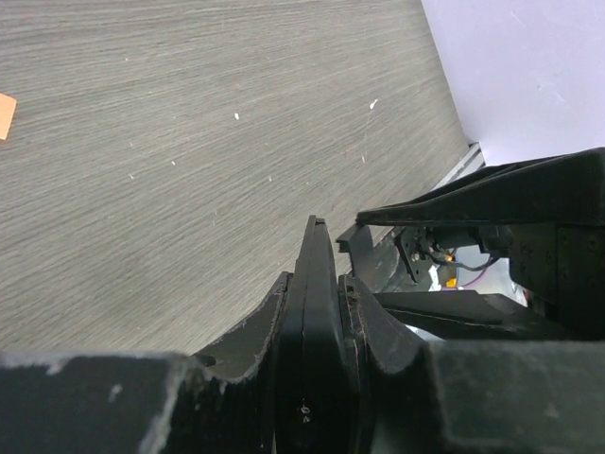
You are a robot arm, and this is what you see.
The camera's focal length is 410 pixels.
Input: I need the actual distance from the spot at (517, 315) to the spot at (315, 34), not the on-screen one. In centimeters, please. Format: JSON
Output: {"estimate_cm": 39.7}
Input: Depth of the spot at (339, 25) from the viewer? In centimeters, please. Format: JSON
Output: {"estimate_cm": 50.1}
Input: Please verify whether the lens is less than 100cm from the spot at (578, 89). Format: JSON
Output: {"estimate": true}
